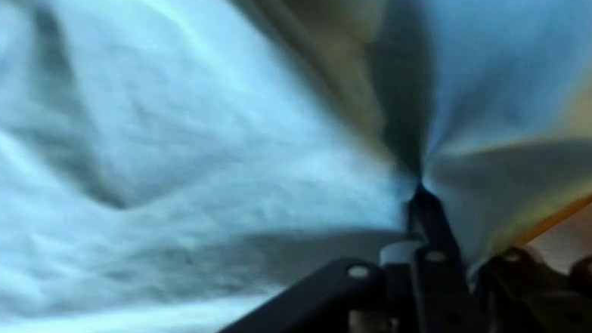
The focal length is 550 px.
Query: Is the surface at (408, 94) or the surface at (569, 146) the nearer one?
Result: surface at (569, 146)
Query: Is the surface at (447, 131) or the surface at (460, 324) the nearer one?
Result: surface at (460, 324)
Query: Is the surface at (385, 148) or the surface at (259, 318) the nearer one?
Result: surface at (259, 318)
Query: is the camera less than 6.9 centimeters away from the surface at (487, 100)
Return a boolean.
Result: false
